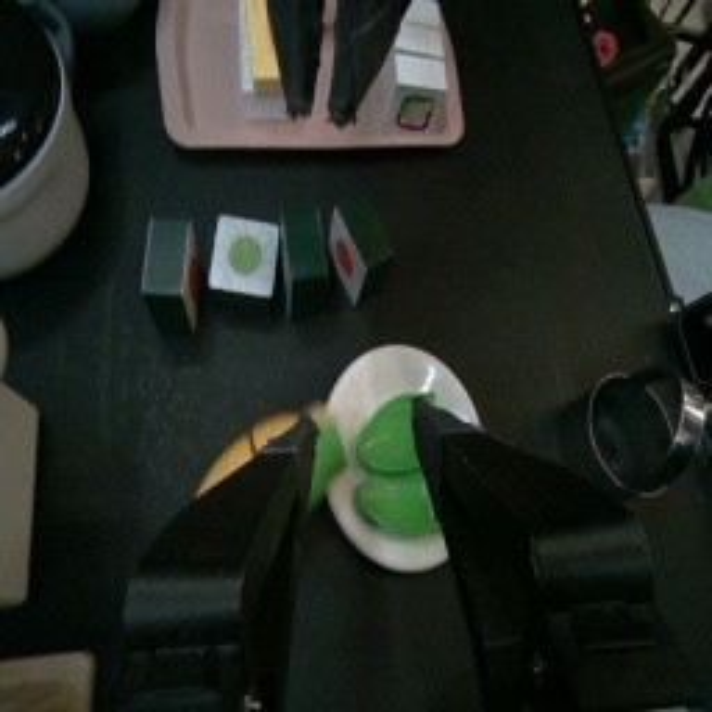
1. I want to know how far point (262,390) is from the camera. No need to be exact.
Somewhere near 26 cm.
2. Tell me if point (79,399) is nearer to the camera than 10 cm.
no
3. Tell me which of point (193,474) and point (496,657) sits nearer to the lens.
Point (496,657) is closest.
